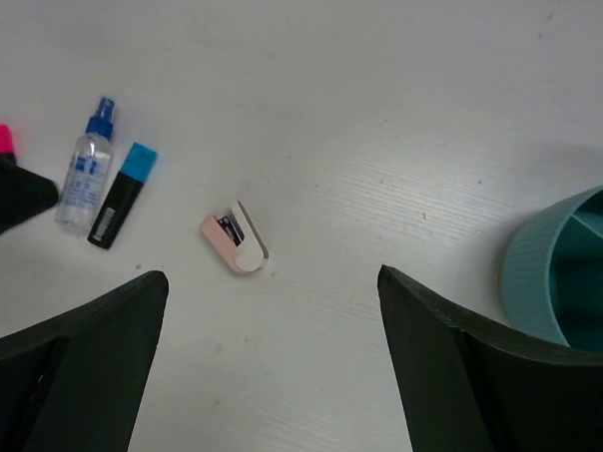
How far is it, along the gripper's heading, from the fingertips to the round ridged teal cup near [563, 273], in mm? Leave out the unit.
83

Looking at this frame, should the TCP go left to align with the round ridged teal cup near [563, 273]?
no

